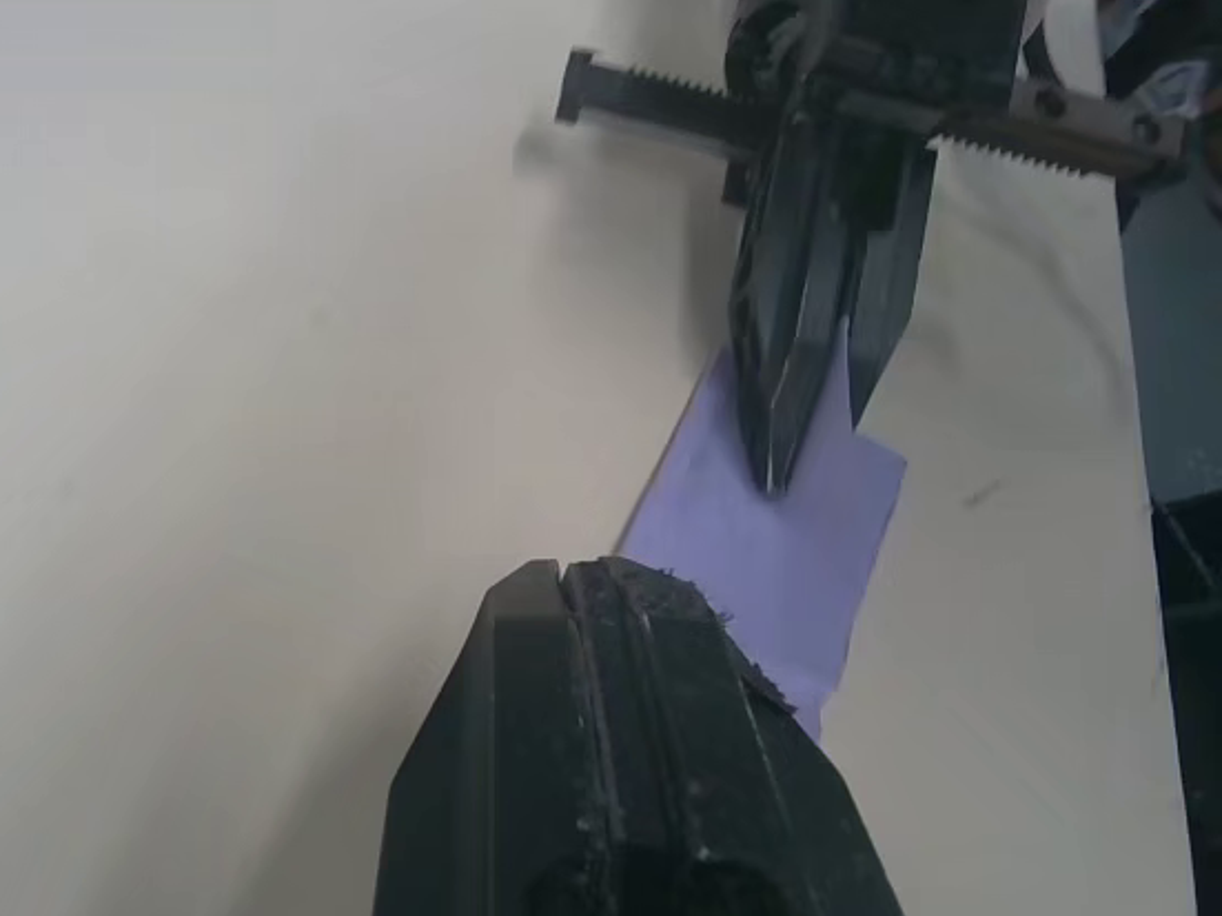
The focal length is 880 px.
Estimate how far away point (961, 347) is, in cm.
20.5
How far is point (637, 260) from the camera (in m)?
0.20
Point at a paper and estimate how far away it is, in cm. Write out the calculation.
Position in the image: (781, 564)
Endpoints: (656, 472), (875, 558)
Span in the image = √((875 - 656)² + (558 - 472)²) = 235 px
Real span ≈ 4.7 cm
Distance = focal length × real span / span in the image = 880 × 4.7 / 235 = 17.6 cm
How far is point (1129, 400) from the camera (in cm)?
21.2
